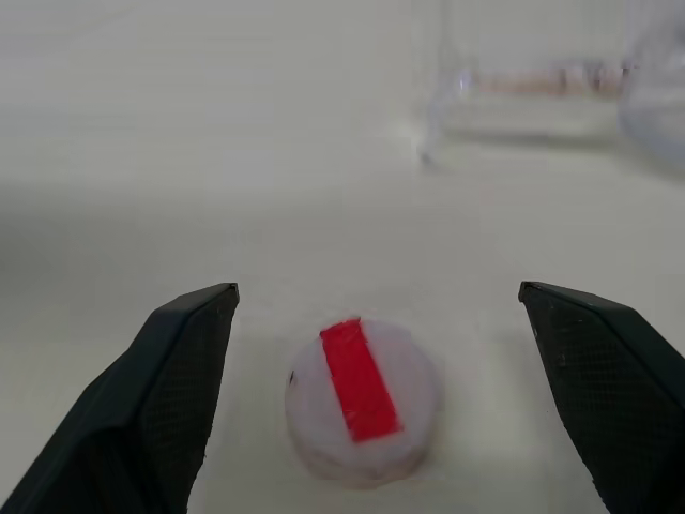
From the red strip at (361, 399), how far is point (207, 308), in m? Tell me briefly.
Straight-line distance, the red strip at (361, 399) to point (207, 308): 0.036 m.
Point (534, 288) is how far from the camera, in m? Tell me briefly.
The distance from the camera to point (534, 288) is 0.095 m.
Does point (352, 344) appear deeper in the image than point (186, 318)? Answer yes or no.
Yes.
